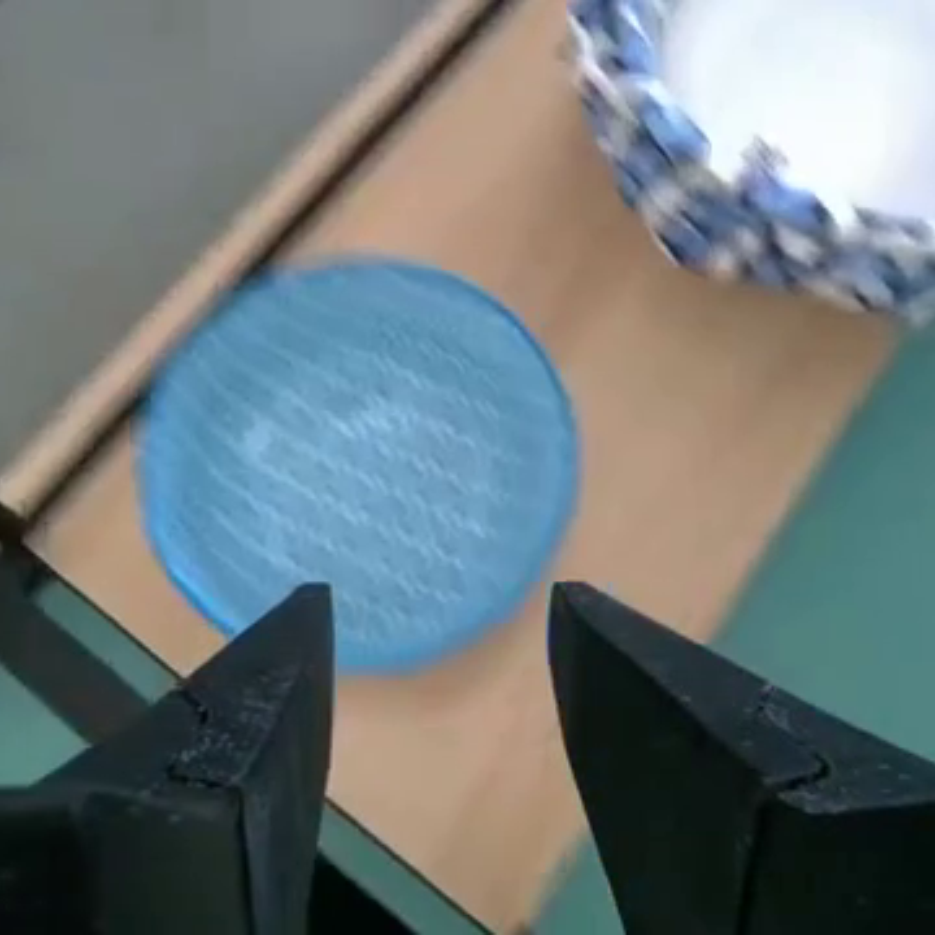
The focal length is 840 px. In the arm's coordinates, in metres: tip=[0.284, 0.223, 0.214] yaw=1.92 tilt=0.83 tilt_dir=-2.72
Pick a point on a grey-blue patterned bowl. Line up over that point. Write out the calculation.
Grey-blue patterned bowl: at (873, 151)
Where the gripper would land: (445, 790)
Offset right in the image ≈ 0.157 m
Offset up in the image ≈ 0.198 m
Image right, in the arm's axes = (cos(yaw), sin(yaw)) = (cos(1.92), sin(1.92)) = (-0.342, 0.940)
Image up, in the arm's axes = (-sin(yaw), cos(yaw)) = (-0.940, -0.342)
Move = offset right × image right + offset up × image up = 0.157 × (-0.342, 0.940) + 0.198 × (-0.940, -0.342) = (-0.240, 0.080) m
Target = tip + move = (0.284, 0.223) + (-0.240, 0.080) = (0.044, 0.303) m
Length of the move = √((-0.240)² + 0.080²) = 0.253 m
Lined up to begin with (within 0.02 m)? 0.253 ≥ 0.02, so no
